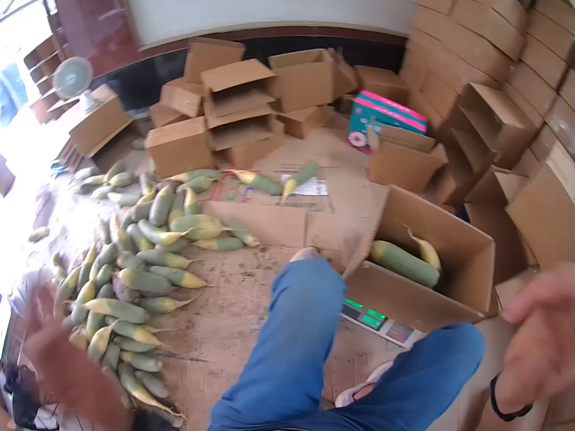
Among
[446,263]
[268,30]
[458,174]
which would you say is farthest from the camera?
[268,30]

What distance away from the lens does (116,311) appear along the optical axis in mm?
594

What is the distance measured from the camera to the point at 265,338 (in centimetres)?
35.5

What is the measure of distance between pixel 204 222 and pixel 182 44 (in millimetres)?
1272

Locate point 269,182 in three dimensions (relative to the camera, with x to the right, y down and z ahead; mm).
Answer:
(-76, -136, 1012)

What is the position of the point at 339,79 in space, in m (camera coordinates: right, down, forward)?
(0.276, -0.698, 1.114)

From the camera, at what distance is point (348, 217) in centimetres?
98.1

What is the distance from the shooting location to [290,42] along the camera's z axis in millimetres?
1115

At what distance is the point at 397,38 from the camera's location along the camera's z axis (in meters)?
1.069

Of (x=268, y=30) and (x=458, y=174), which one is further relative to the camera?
(x=268, y=30)

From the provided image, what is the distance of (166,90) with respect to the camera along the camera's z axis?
1.006 m

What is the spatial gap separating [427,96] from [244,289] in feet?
3.968

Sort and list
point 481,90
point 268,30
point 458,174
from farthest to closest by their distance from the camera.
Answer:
point 268,30 → point 458,174 → point 481,90

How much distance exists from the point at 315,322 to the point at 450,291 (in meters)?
0.538

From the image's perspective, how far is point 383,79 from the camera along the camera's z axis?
1.152m

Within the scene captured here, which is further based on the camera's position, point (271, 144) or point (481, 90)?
point (271, 144)

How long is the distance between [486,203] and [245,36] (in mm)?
1349

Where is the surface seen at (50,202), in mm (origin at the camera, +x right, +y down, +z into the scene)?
(-1403, -81, 953)

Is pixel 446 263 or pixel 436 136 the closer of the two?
pixel 446 263

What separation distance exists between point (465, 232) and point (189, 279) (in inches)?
33.26

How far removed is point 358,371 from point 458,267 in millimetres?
454

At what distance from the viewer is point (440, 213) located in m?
0.538

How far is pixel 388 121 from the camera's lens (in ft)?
3.161
